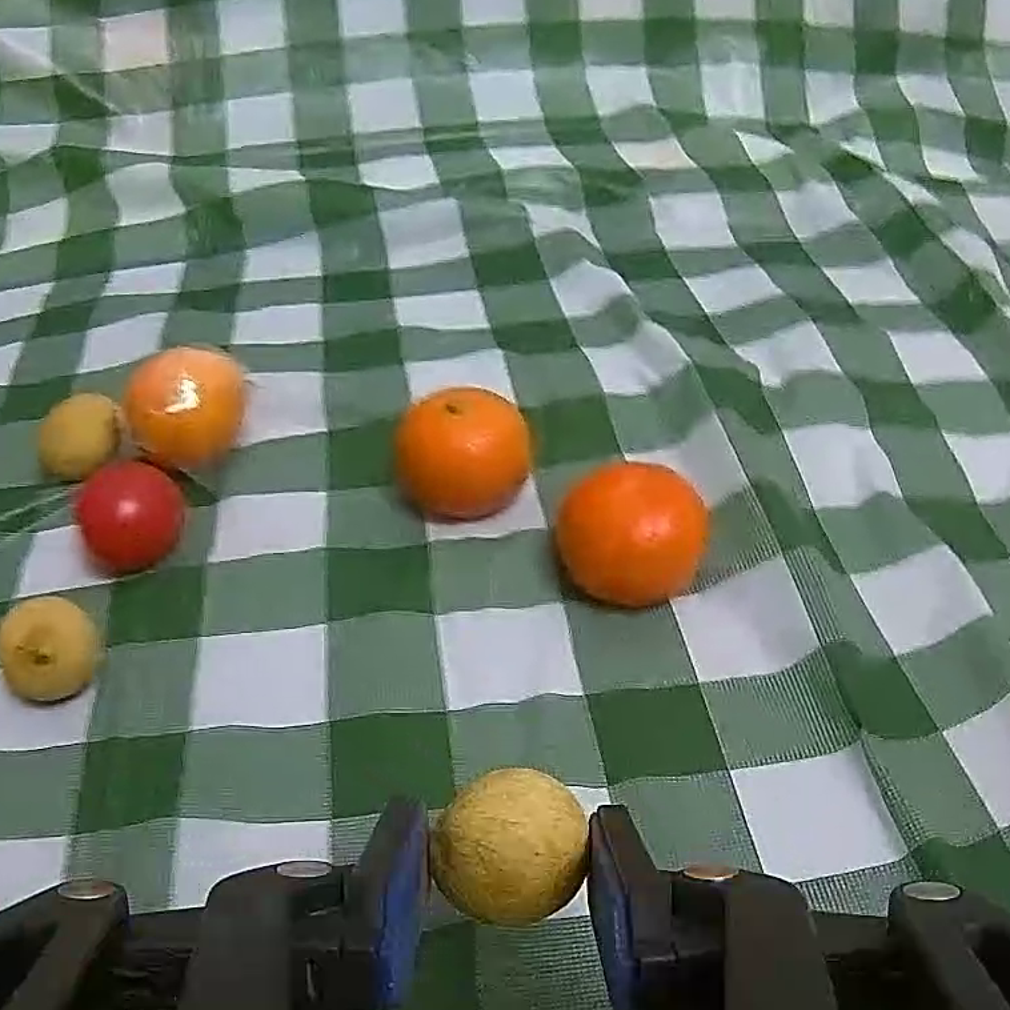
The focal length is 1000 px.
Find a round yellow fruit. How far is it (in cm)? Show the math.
Location: (506, 845)
Endpoints: (508, 769), (508, 925)
Apparent size = 925 - 769 = 156 px
Real size ≈ 2.2 cm
Distance from the camera = focal length * real size / apparent size = 1000 * 2.2 / 156 = 14.1 cm
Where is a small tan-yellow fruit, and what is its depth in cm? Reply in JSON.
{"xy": [48, 646], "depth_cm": 21.7}
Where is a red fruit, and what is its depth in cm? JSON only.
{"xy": [129, 509], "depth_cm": 25.4}
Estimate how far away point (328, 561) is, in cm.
26.1
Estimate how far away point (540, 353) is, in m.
0.331
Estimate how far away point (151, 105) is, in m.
0.425
